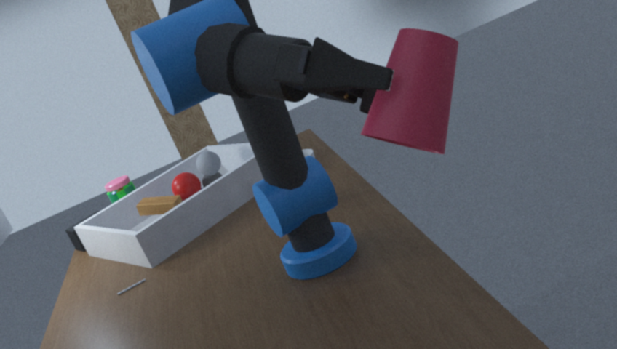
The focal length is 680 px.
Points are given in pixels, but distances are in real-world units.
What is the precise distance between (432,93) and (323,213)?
0.530 m

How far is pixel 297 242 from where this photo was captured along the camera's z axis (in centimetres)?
103.3

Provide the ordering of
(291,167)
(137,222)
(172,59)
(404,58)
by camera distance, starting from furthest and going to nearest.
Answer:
1. (137,222)
2. (291,167)
3. (172,59)
4. (404,58)

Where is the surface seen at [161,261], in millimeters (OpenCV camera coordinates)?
(-288, 170, 1337)

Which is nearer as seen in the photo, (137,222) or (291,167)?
(291,167)

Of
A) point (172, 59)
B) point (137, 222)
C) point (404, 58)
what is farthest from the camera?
point (137, 222)

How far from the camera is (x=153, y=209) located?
1.468 meters

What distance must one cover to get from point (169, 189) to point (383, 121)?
1216mm

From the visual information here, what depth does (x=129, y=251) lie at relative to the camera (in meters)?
1.362

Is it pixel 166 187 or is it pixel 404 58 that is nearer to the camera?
pixel 404 58

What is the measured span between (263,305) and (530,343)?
423 mm

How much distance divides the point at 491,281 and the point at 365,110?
6.481ft

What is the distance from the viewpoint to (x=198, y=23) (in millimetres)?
643

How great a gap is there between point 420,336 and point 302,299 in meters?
0.236

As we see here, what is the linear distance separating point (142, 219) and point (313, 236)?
72.4cm

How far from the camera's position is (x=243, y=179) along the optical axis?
4.809ft

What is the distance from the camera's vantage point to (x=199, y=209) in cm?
139.5

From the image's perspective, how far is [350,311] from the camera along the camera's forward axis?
0.899 m

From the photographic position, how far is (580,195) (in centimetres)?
276.7

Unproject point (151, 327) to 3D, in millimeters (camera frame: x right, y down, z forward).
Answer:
(-249, 243, 1086)

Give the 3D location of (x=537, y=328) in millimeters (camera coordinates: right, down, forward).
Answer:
(708, 476, 2117)

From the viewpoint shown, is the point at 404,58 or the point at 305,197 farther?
the point at 305,197

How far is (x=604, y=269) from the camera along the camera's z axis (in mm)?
2259
